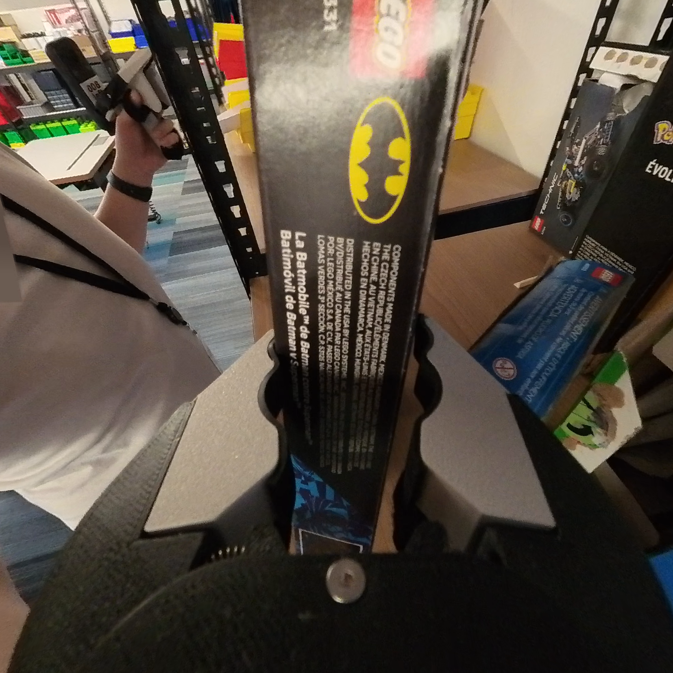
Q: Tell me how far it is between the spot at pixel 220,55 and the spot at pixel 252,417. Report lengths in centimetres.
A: My estimate is 144.3 centimetres.
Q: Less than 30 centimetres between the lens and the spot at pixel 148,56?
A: No.
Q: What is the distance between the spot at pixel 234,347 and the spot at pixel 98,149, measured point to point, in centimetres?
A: 197.5 centimetres or so.
